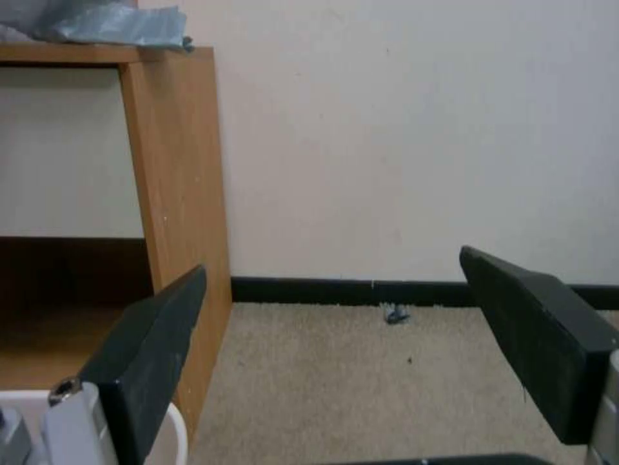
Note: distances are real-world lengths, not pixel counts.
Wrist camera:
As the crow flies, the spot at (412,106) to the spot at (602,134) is 409 mm.
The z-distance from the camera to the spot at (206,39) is 609 mm.
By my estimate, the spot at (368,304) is 803 mm from the camera.
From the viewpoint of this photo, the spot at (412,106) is 646 mm away.
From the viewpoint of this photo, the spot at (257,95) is 643 mm away.
